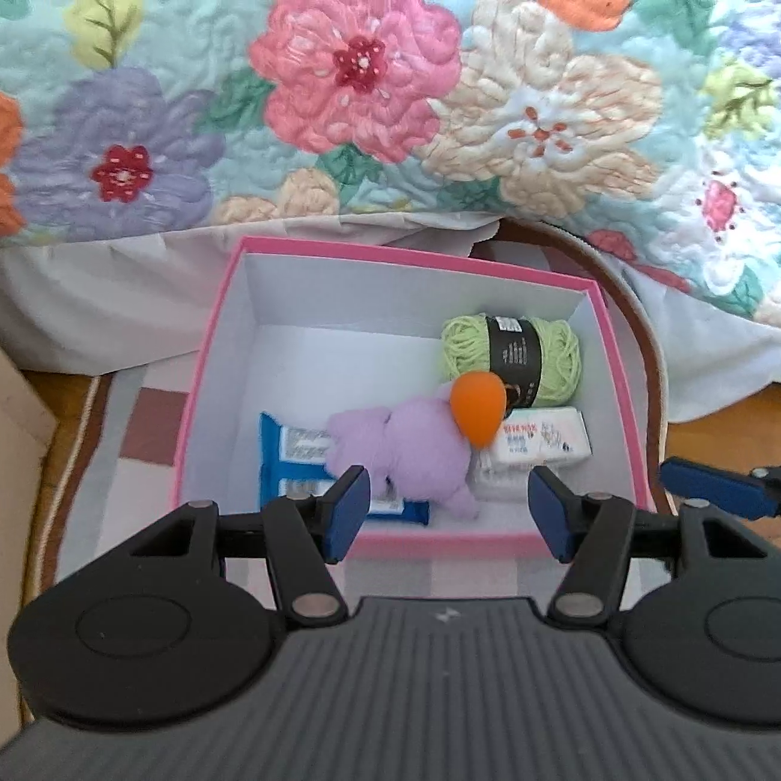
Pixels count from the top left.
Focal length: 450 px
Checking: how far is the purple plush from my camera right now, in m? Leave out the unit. 0.306
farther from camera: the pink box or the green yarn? pink box
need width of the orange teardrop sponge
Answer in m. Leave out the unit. 0.038
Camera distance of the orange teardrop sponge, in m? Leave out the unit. 0.308
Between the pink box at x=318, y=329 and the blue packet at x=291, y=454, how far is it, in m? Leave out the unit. 0.132
